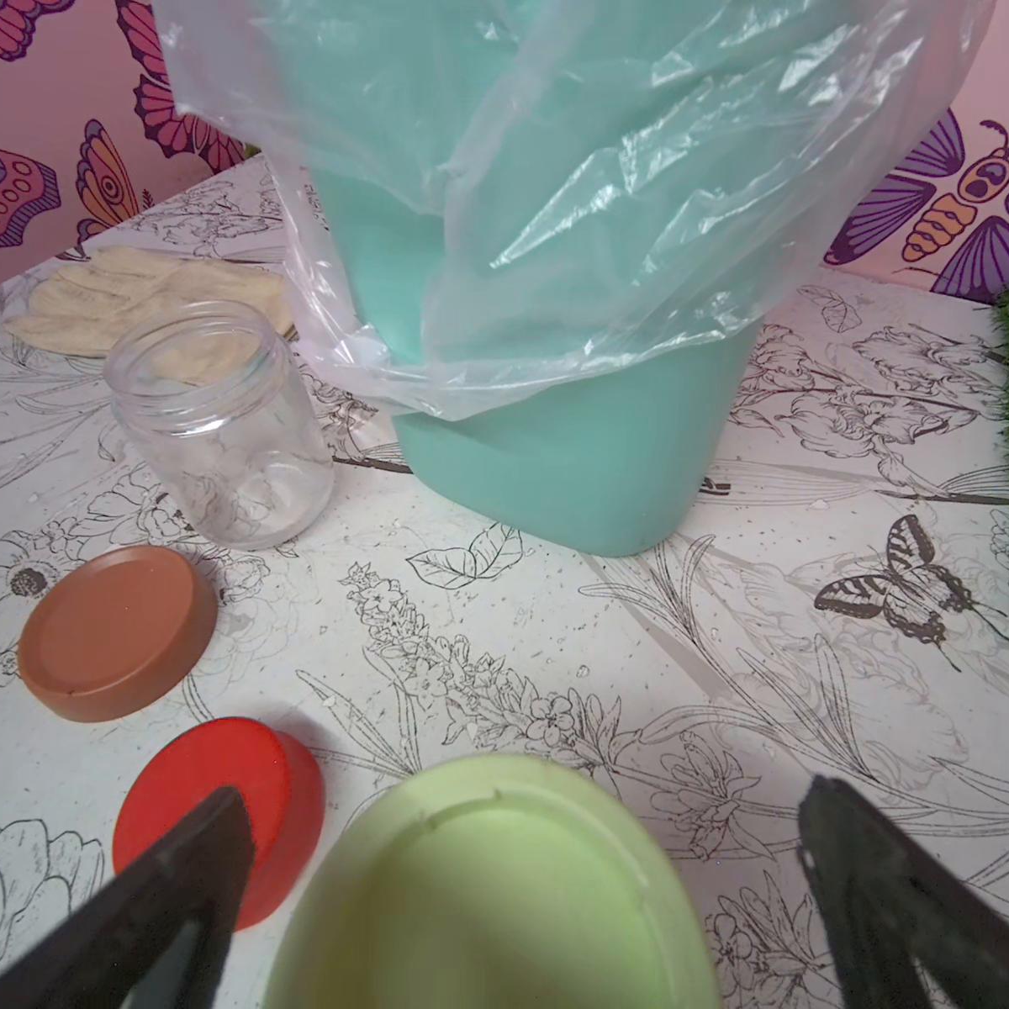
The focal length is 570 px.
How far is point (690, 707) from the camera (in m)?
0.263
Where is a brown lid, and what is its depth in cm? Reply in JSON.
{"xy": [117, 632], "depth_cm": 27.4}
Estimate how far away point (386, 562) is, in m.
0.318
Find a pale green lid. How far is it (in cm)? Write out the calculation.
Location: (499, 891)
Edge pixels: (312, 882), (679, 882)
Span in the image = 679 - 312 = 367 px
Actual span ~ 7.0 cm
Distance = focal length * actual span / span in the image = 570 * 7.0 / 367 = 10.9 cm
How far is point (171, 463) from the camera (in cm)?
26.6
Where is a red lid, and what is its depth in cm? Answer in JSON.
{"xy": [229, 751], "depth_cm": 22.7}
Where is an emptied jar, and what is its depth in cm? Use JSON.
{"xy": [213, 404], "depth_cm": 25.4}
